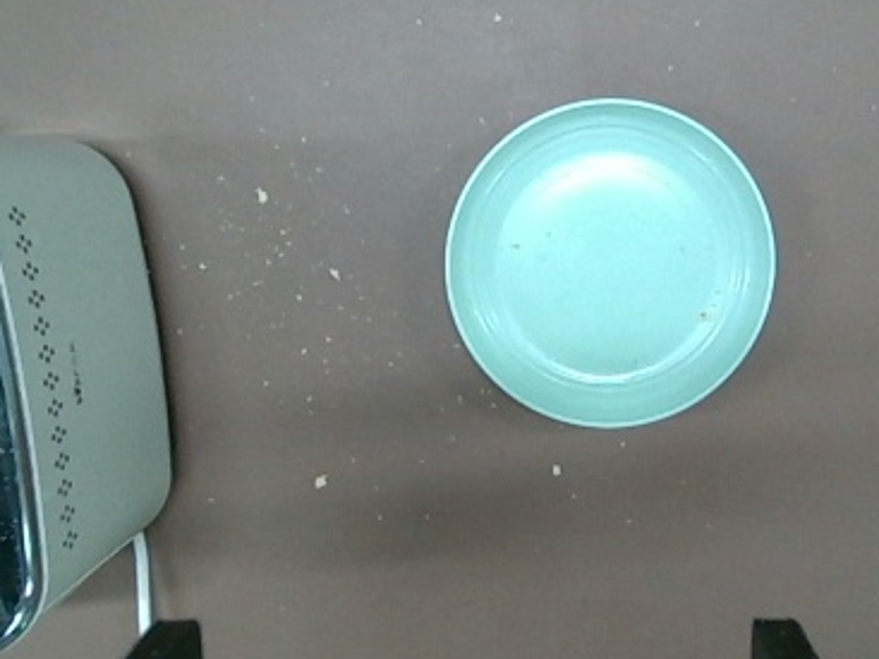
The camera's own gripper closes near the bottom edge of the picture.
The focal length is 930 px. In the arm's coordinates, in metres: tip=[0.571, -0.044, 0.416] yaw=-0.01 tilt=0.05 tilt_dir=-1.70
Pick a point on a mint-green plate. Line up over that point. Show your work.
Mint-green plate: pixel (611, 262)
Spot straight below the gripper: (527, 294)
Gap right in the picture ≈ 0.053 m
Gap up in the picture ≈ 0.019 m
Picture right, in the arm's axes = (cos(yaw), sin(yaw)) = (cos(-0.01), sin(-0.01)) = (1.000, -0.010)
Picture up, in the arm's axes = (-sin(yaw), cos(yaw)) = (0.010, 1.000)
Move = gap right · picture right + gap up · picture up = 0.053 · (1.000, -0.010) + 0.019 · (0.010, 1.000) = (0.053, 0.018) m
Target = tip + move = (0.571, -0.044) + (0.053, 0.018) = (0.624, -0.026) m
Distance to move = √(0.053² + 0.018²) = 0.056 m
Lined up before moving (within 0.02 m)? 0.056 ≥ 0.02, so no
